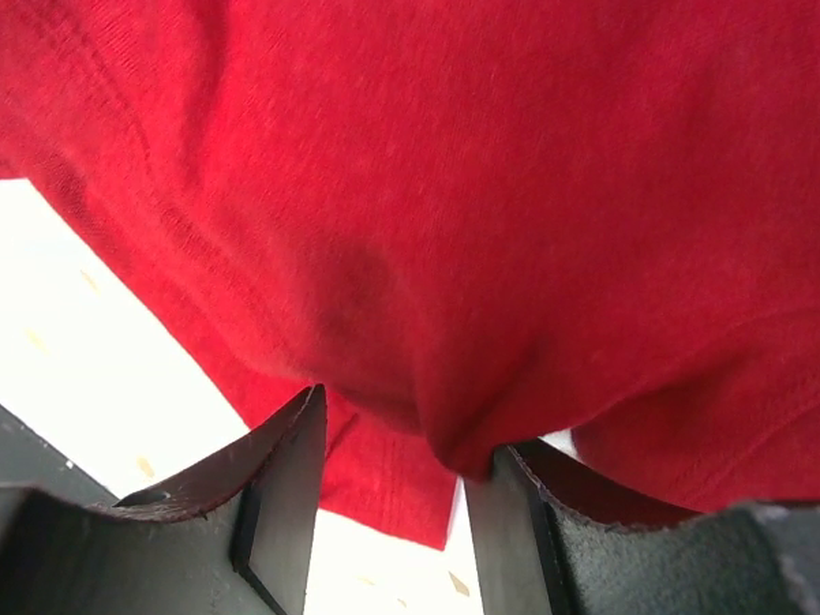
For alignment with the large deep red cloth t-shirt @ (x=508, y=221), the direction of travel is right.
